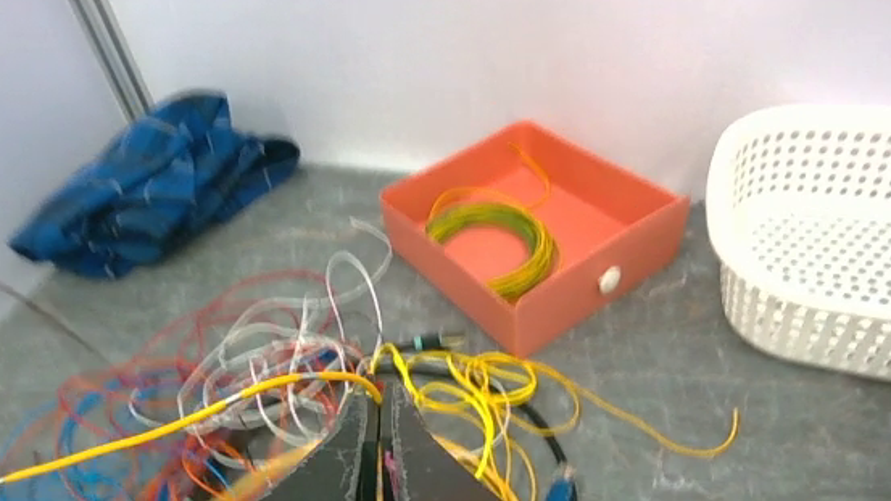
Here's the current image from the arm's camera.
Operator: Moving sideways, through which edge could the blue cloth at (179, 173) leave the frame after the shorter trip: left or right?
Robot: left
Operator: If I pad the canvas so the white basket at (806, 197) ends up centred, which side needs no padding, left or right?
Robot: left
